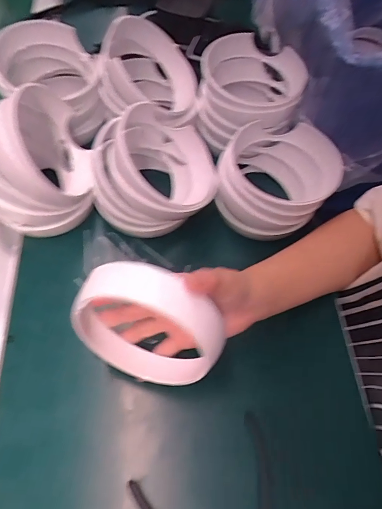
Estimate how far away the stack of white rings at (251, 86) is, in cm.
46.0
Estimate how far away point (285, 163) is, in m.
0.380
